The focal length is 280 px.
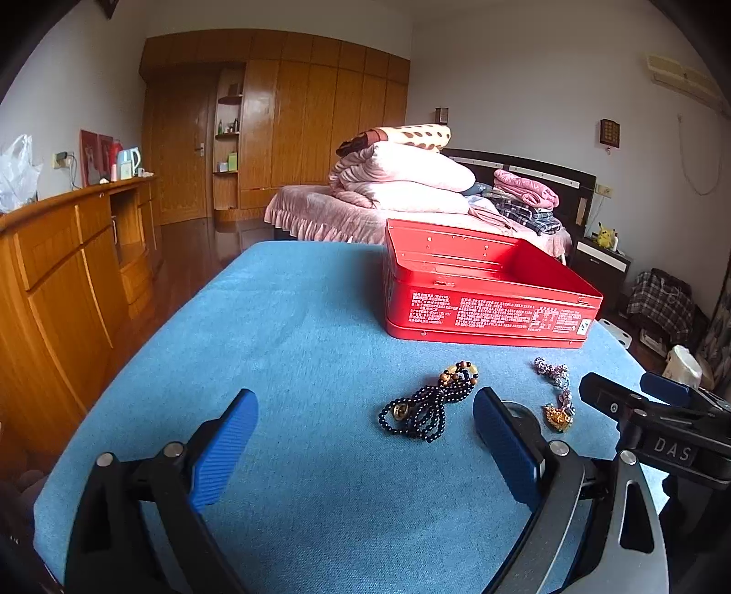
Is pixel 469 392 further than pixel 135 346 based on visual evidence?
No

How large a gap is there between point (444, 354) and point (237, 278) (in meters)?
0.275

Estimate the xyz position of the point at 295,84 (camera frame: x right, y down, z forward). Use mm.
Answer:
(-843, -2735, 2477)

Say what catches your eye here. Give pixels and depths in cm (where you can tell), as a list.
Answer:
- bead bracelet (425, 407)
- box (489, 297): 23.3 cm
- long wooden cabinet (55, 274)
- bangle (519, 411)

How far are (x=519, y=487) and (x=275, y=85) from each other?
3.731 metres

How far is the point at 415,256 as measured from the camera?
44.7 centimetres

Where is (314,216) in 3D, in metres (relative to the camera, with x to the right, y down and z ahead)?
(-0.291, -0.536, 1.513)

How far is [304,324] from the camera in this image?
26.6 centimetres

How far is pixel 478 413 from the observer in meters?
0.100

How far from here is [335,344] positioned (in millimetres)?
242

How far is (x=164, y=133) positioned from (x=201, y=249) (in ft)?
6.783

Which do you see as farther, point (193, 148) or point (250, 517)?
point (193, 148)

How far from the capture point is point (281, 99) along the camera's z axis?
8.226ft

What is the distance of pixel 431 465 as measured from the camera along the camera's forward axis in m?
0.144

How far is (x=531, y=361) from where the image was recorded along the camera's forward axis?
237 mm

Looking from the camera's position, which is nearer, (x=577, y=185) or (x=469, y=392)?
(x=469, y=392)

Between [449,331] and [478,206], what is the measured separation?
4.979 feet

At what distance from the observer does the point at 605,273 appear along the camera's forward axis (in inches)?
59.17
